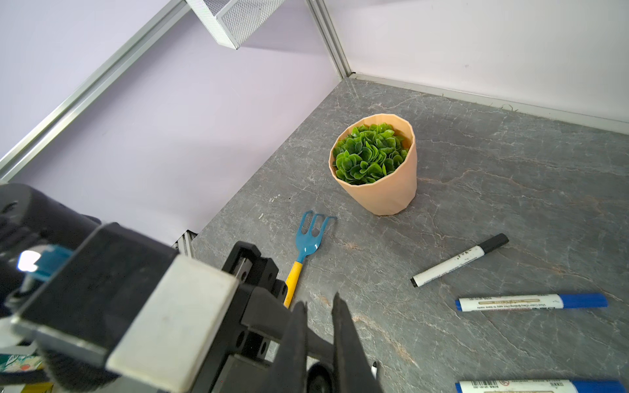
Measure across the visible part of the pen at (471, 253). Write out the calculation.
Real size: about 13.7 cm
Opposite edges: (412, 283), (506, 237)
Apparent size = sqrt((506 - 412)^2 + (283 - 237)^2) = 105 px
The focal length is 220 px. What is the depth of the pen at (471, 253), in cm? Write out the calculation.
Distance from the camera = focal length * real size / apparent size = 220 * 13.7 / 105 = 28.7 cm
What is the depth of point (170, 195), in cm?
63.5
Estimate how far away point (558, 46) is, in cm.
31.4
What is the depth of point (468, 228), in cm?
33.1
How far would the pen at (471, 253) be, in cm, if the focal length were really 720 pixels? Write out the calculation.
Distance from the camera = focal length * real size / apparent size = 720 * 13.7 / 105 = 93.9 cm
